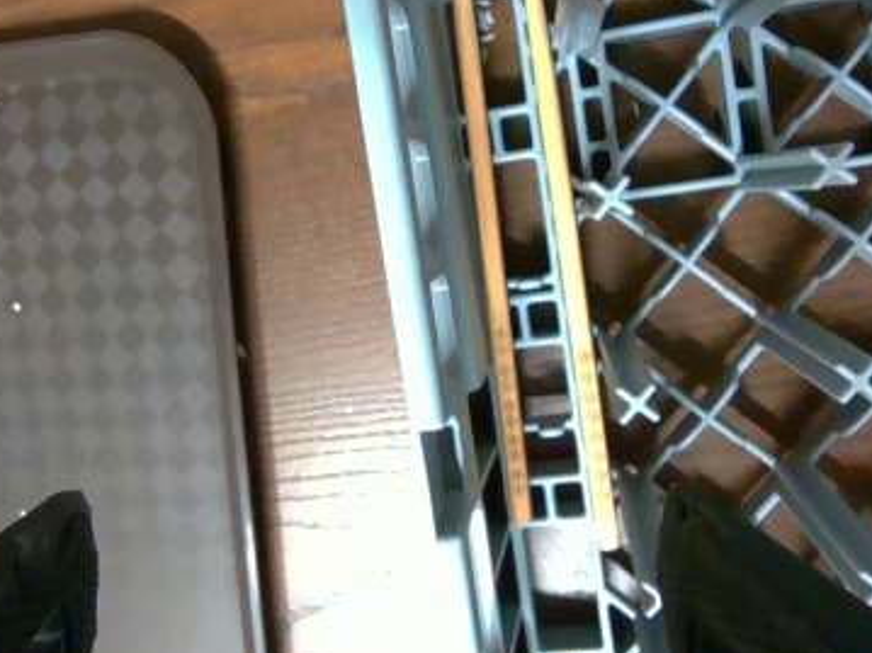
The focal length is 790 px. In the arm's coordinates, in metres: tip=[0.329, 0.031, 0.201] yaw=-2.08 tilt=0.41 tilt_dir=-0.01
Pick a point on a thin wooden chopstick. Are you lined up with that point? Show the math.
Thin wooden chopstick: pixel (474, 100)
Spot straight below the gripper: (496, 330)
Offset right in the picture ≈ -0.009 m
Offset up in the picture ≈ 0.080 m
Picture right, in the arm's axes = (cos(yaw), sin(yaw)) = (cos(-2.08), sin(-2.08)) = (-0.487, -0.873)
Picture up, in the arm's axes = (-sin(yaw), cos(yaw)) = (0.873, -0.487)
Move = offset right · picture right + offset up · picture up = -0.009 · (-0.487, -0.873) + 0.080 · (0.873, -0.487) = (0.074, -0.031) m
Goal = tip + move = (0.329, 0.031) + (0.074, -0.031) = (0.403, 0.000) m
Length of the move = √(0.074² + (-0.031)²) = 0.080 m
Lined up (within 0.02 m)? 0.080 ≥ 0.02, so no
